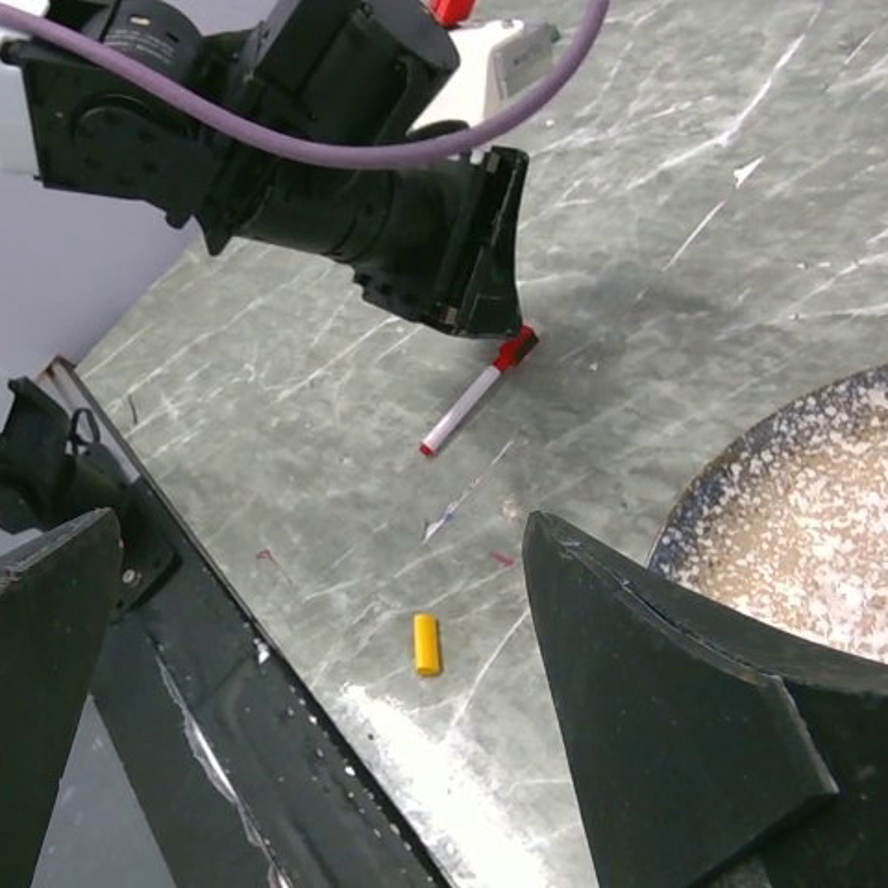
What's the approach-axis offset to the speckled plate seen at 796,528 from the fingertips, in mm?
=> approximately 96mm
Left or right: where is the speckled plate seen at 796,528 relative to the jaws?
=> right
